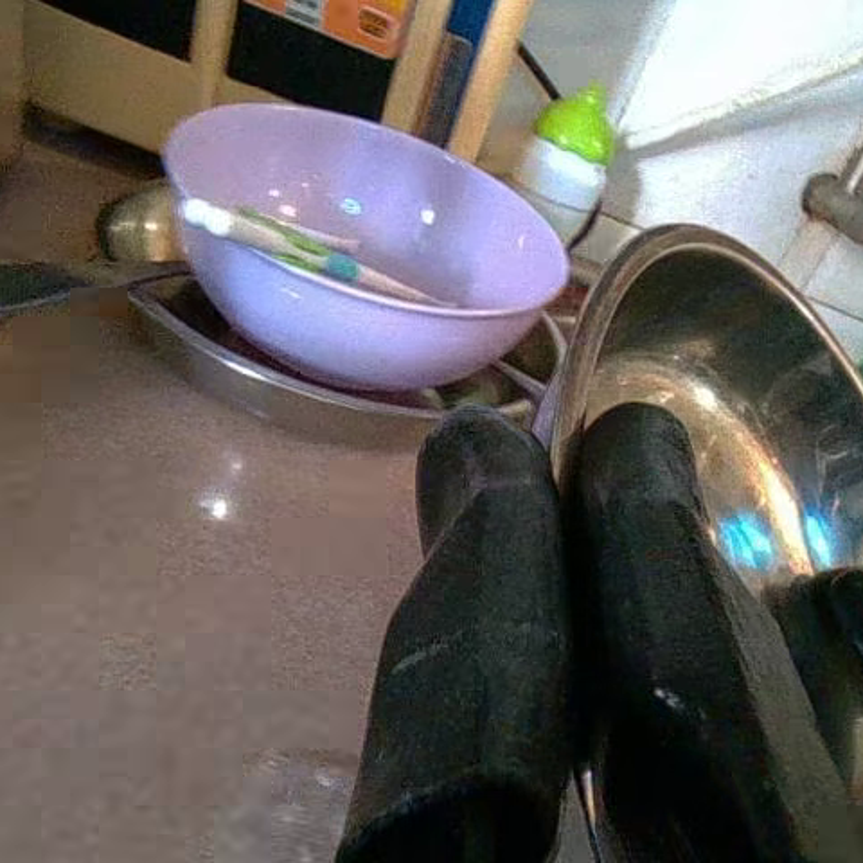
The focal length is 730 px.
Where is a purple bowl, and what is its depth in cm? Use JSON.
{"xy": [351, 229], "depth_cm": 30.0}
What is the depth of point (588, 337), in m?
0.111
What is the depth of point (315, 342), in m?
0.219
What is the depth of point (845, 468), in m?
0.207
